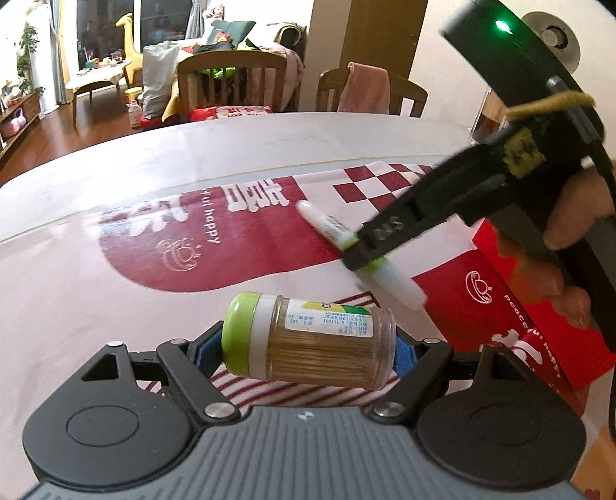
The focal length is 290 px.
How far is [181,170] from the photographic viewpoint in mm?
307

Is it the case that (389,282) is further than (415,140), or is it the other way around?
(415,140)

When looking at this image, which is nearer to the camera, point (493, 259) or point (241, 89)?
point (493, 259)

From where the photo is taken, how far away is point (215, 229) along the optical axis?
24.7 centimetres

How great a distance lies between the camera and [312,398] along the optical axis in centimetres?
15.9

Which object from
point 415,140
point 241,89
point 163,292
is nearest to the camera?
point 163,292

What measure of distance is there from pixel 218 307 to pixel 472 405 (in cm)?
17.2

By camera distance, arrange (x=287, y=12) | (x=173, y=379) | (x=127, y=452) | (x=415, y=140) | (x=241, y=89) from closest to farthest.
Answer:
(x=127, y=452) < (x=173, y=379) < (x=415, y=140) < (x=241, y=89) < (x=287, y=12)

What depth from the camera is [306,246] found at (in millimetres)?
246

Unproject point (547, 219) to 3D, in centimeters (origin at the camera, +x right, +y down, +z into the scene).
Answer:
(8.9, -1.4, 7.6)

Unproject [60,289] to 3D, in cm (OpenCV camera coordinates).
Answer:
(-20.4, 2.7, 17.7)

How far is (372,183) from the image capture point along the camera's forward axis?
0.325 m

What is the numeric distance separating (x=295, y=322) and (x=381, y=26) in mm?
2410

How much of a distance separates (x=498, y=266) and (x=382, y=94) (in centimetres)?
86.5

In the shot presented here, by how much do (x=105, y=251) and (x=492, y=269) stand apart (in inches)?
14.54

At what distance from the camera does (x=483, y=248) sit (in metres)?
0.260

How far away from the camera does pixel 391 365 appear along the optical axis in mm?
117

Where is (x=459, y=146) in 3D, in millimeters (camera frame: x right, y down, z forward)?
(324, -229, 508)

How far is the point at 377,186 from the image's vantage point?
322 millimetres

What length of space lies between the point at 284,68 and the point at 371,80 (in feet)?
1.276

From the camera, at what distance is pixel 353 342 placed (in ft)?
0.387

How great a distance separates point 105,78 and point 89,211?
2944 millimetres

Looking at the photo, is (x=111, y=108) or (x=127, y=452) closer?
(x=127, y=452)
